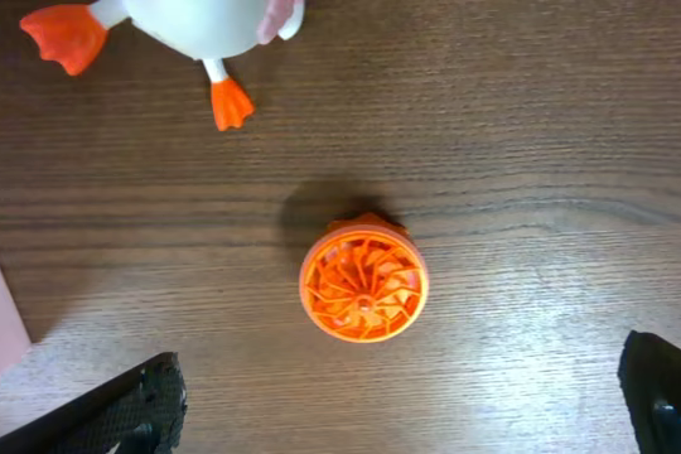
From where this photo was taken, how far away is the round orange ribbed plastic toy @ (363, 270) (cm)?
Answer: 16.3 cm
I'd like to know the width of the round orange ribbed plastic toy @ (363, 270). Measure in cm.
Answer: 5.1 cm
